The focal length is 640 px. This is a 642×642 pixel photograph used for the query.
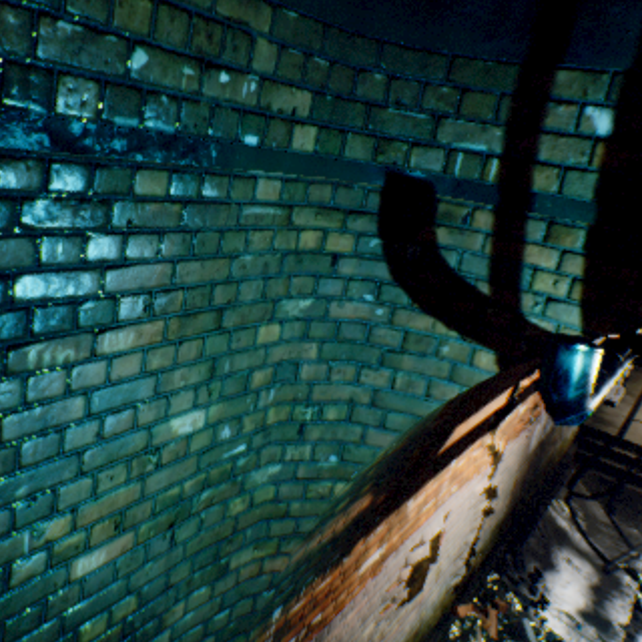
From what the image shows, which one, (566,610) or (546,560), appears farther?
(546,560)

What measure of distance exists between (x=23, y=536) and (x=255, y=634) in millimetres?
1700

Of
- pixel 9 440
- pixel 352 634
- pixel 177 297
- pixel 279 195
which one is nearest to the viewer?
pixel 9 440

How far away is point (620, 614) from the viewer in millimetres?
8656

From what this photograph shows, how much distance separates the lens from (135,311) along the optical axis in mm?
1865

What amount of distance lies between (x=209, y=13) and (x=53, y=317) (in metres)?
0.97

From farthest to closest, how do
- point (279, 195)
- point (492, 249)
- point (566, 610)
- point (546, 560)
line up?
point (546, 560) > point (566, 610) > point (492, 249) > point (279, 195)

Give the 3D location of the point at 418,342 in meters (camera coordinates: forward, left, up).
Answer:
(2.78, -0.39, -0.07)

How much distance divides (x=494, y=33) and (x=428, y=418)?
1.83m

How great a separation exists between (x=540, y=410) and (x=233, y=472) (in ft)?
21.0

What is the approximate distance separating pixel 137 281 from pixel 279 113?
0.79m

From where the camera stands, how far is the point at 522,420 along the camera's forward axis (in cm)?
726

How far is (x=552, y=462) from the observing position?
35.3ft

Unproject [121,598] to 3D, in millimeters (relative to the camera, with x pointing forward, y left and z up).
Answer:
(2240, 698, -947)

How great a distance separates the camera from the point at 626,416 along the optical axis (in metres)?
13.3

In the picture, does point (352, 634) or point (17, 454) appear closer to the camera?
point (17, 454)

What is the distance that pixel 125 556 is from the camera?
2187mm

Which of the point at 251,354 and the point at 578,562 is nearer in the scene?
the point at 251,354

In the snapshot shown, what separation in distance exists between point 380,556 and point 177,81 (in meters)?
3.63

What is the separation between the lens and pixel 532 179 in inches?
98.8

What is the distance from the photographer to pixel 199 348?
2.19m

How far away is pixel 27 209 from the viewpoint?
1.44 meters

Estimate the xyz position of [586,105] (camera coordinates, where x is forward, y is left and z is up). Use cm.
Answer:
(240, -95, 79)
